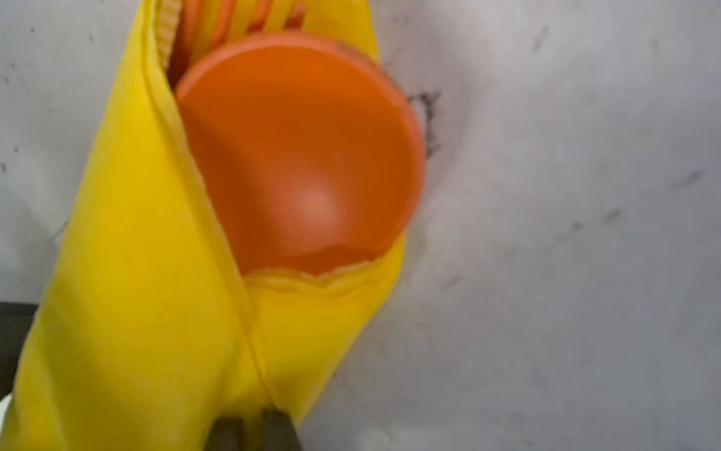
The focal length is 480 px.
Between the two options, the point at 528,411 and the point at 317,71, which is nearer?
the point at 317,71

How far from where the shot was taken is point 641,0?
74 millimetres

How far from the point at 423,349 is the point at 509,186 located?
0.030 metres

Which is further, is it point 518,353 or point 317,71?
point 518,353

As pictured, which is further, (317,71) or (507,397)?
(507,397)

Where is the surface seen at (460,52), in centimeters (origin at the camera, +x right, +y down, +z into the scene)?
(1.5, -2.6, 7.9)

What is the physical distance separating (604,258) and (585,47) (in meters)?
0.030

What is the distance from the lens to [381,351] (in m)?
0.093

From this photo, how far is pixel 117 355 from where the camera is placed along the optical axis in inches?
2.96

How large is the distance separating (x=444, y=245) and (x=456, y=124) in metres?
0.019

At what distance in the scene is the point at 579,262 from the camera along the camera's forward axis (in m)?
0.084

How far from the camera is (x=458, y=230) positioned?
0.282ft

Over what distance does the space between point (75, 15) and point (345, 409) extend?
0.095 metres

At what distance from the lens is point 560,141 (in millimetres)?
80

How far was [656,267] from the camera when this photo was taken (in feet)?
0.270

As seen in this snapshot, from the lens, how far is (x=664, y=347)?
0.085m

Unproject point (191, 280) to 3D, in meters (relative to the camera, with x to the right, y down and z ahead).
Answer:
(-0.027, 0.008, 0.073)

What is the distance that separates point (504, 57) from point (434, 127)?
0.014 meters

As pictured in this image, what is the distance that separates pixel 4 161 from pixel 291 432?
0.292ft

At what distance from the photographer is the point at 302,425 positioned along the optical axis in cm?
10.0

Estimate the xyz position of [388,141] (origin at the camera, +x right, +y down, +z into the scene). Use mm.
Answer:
(3, -12, 70)
